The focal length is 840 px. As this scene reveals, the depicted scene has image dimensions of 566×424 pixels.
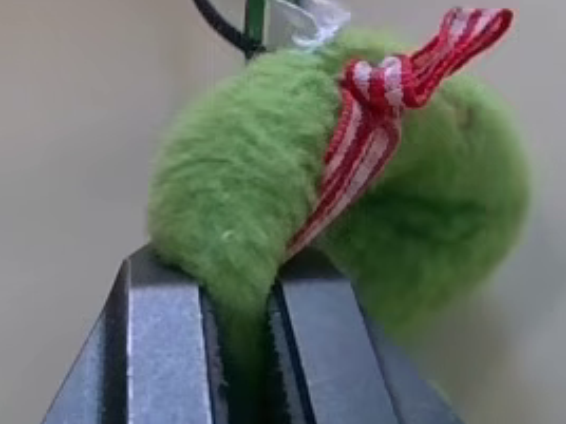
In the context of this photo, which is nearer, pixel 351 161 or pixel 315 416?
pixel 315 416

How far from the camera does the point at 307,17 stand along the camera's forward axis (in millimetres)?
103

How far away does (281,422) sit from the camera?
6.9 cm

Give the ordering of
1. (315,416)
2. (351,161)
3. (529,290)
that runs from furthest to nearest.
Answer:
(529,290), (351,161), (315,416)

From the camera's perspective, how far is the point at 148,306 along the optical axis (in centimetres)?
7.5

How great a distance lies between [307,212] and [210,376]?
0.080 ft

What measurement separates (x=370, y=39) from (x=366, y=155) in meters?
0.01

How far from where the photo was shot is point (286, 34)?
10.4 centimetres

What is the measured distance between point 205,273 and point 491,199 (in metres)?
0.05

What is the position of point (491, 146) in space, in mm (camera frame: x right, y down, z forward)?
(26, -8, 112)

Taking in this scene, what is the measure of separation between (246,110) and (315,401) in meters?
0.04

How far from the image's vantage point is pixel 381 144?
0.09 metres

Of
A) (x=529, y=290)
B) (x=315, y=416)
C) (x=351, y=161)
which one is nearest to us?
(x=315, y=416)

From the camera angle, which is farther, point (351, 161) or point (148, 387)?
point (351, 161)

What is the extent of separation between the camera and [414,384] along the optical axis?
0.07 m

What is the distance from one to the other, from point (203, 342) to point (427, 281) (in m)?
0.05

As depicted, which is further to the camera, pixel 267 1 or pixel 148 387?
pixel 267 1

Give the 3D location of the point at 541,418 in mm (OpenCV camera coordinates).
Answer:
(35, 28, 121)

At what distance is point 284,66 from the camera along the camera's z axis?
0.310ft

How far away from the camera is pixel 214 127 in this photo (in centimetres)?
8.8

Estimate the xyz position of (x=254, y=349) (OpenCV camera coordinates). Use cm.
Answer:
(-0.3, 1.3, 7.7)

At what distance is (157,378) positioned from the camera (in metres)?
0.07
